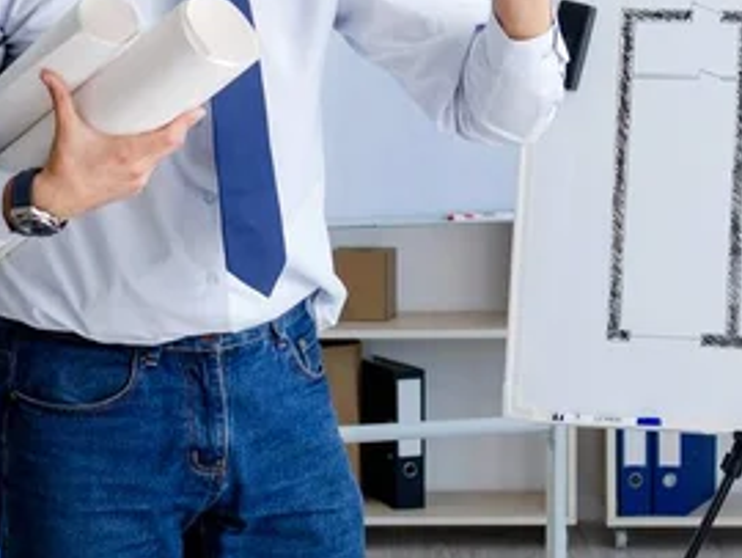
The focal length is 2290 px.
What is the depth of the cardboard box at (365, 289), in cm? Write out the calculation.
Opposite edges: (365, 245), (365, 323)
Real span ≈ 18.5 cm
Span in the image = 323 - 245 = 78 px
Distance = focal length * real span / span in the image = 2290 * 18.5 / 78 = 543.1 cm
